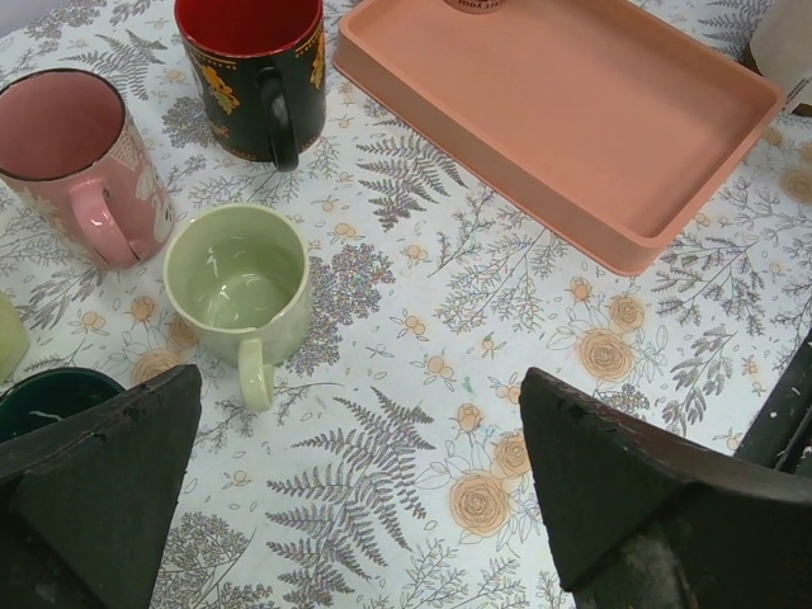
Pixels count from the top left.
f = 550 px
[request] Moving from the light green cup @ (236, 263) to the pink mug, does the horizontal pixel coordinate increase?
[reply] no
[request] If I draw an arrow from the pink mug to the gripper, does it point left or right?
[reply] right
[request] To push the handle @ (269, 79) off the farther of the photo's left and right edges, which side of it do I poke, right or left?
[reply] left
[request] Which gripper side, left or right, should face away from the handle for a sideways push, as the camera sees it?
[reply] right
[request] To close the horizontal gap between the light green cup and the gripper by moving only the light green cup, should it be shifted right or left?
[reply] right
